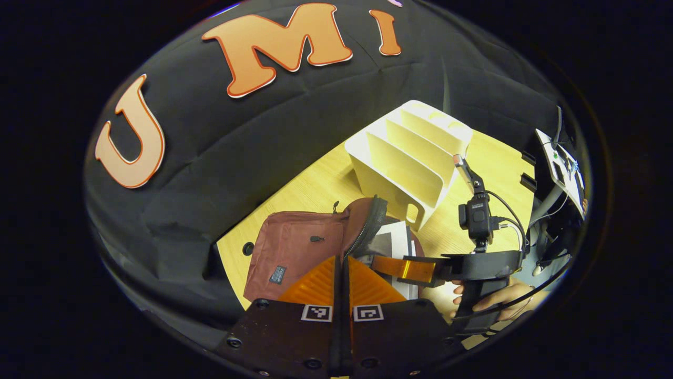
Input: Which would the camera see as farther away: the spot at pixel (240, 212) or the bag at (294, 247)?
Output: The spot at pixel (240, 212)
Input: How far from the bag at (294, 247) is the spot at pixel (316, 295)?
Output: Roughly 0.295 m
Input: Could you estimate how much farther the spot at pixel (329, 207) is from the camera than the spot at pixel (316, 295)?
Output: Roughly 0.422 m
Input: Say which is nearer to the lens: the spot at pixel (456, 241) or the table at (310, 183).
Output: The spot at pixel (456, 241)
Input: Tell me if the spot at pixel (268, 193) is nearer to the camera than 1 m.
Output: Yes
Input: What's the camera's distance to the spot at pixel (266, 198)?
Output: Roughly 0.568 m
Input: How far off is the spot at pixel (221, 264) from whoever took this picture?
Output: Roughly 0.471 m
